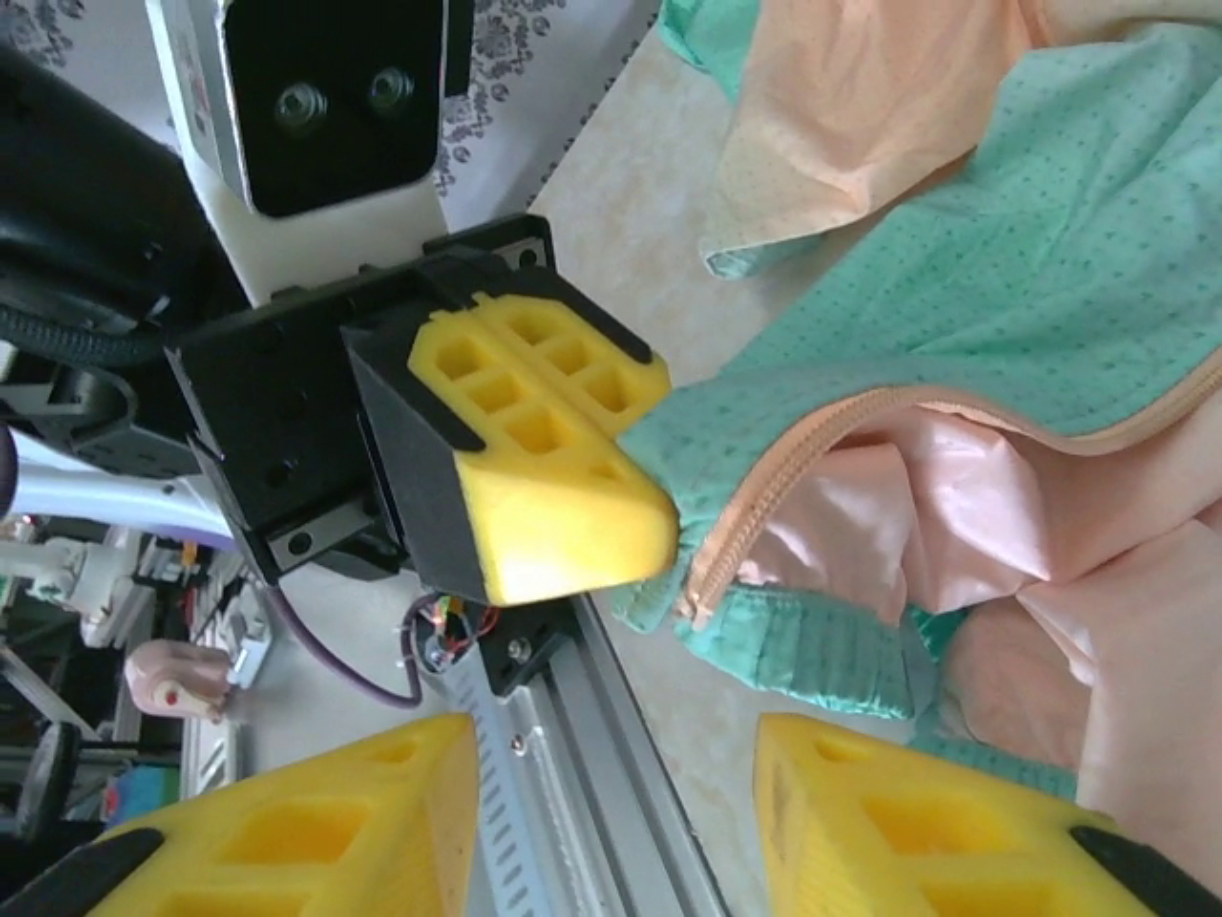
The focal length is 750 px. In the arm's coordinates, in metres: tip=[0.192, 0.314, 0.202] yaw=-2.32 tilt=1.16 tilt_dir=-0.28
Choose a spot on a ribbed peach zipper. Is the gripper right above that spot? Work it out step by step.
Ribbed peach zipper: at (804, 444)
Going straight down, the gripper lands at: (1092, 814)
Error right in the image ≈ 0.017 m (measured in the arm's xy plane; from this camera angle, the point appears left of the landing spot)
Error up in the image ≈ 0.048 m
Image right, in the arm's axes = (cos(yaw), sin(yaw)) = (cos(-2.32), sin(-2.32)) = (-0.681, -0.732)
Image up, in the arm's axes = (-sin(yaw), cos(yaw)) = (0.732, -0.681)
Move = error right * image right + error up * image up = 0.017 * (-0.681, -0.732) + 0.048 * (0.732, -0.681) = (0.024, -0.045) m
Target = tip + move = (0.192, 0.314) + (0.024, -0.045) = (0.216, 0.269) m
Length of the move = sqrt(0.024^2 + (-0.045)^2) = 0.051 m
Lined up (within 0.02 m)? 0.051 >= 0.02, so no
